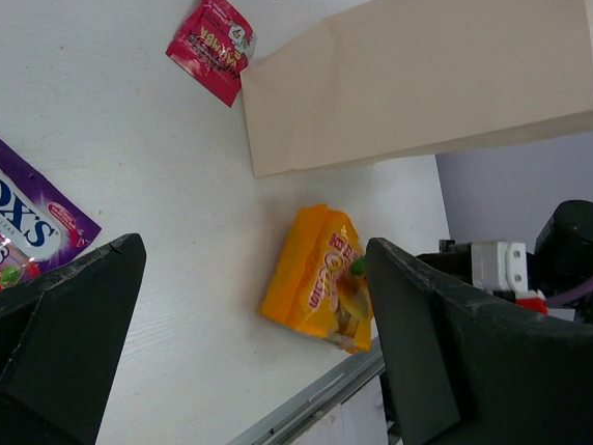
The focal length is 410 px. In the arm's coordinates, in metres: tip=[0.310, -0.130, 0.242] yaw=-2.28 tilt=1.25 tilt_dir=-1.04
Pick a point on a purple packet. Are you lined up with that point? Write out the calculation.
Purple packet: pixel (12, 229)
Going straight down, the gripper lands at: (54, 270)
Offset right in the image ≈ -0.038 m
Offset up in the image ≈ 0.024 m
Image right, in the arm's axes = (cos(yaw), sin(yaw)) = (cos(-2.28), sin(-2.28)) = (-0.651, -0.759)
Image up, in the arm's axes = (-sin(yaw), cos(yaw)) = (0.759, -0.651)
Move = offset right * image right + offset up * image up = -0.038 * (-0.651, -0.759) + 0.024 * (0.759, -0.651) = (0.043, 0.013) m
Target = tip + move = (0.310, -0.130) + (0.043, 0.013) = (0.353, -0.117) m
Length of the move = sqrt(0.043^2 + 0.013^2) = 0.045 m
Lined up (within 0.02 m)? 0.045 >= 0.02, so no
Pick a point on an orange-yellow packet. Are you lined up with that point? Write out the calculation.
Orange-yellow packet: pixel (314, 297)
Going straight down, the gripper lands at: (54, 270)
Offset right in the image ≈ 0.225 m
Offset up in the image ≈ -0.019 m
Image right, in the arm's axes = (cos(yaw), sin(yaw)) = (cos(-2.28), sin(-2.28)) = (-0.651, -0.759)
Image up, in the arm's axes = (-sin(yaw), cos(yaw)) = (0.759, -0.651)
Move = offset right * image right + offset up * image up = 0.225 * (-0.651, -0.759) + (-0.019) * (0.759, -0.651) = (-0.161, -0.158) m
Target = tip + move = (0.310, -0.130) + (-0.161, -0.158) = (0.149, -0.288) m
Length of the move = sqrt((-0.161)^2 + (-0.158)^2) = 0.226 m
Lined up (within 0.02 m)? 0.226 >= 0.02, so no
